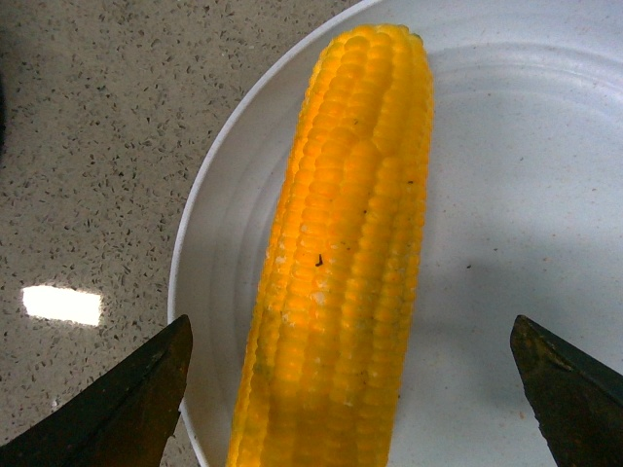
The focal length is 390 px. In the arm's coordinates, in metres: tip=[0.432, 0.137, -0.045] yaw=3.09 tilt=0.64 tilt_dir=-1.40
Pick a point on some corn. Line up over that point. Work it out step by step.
Corn: pixel (316, 401)
Spot straight below the gripper: (342, 325)
Offset right in the picture ≈ -0.006 m
Offset up in the picture ≈ -0.018 m
Picture right, in the arm's axes = (cos(yaw), sin(yaw)) = (cos(3.09), sin(3.09)) = (-0.999, 0.052)
Picture up, in the arm's axes = (-sin(yaw), cos(yaw)) = (-0.052, -0.999)
Move = offset right · picture right + offset up · picture up = -0.006 · (-0.999, 0.052) + (-0.018) · (-0.052, -0.999) = (0.007, 0.018) m
New position = tip + move = (0.432, 0.137) + (0.007, 0.018) = (0.439, 0.155) m
Length of the move = √(0.007² + 0.018²) = 0.019 m
Lined up before the move (within 0.02 m)? 0.019 < 0.02, so yes
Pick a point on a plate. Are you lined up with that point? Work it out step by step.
Plate: pixel (524, 229)
Spot straight below the gripper: (342, 325)
Offset right in the picture ≈ 0.061 m
Offset up in the picture ≈ 0.030 m
Picture right, in the arm's axes = (cos(yaw), sin(yaw)) = (cos(3.09), sin(3.09)) = (-0.999, 0.052)
Picture up, in the arm's axes = (-sin(yaw), cos(yaw)) = (-0.052, -0.999)
Move = offset right · picture right + offset up · picture up = 0.061 · (-0.999, 0.052) + 0.030 · (-0.052, -0.999) = (-0.062, -0.027) m
New position = tip + move = (0.432, 0.137) + (-0.062, -0.027) = (0.370, 0.110) m
Length of the move = √((-0.062)² + (-0.027)²) = 0.068 m
Lined up (within 0.02 m)? 0.068 ≥ 0.02, so no
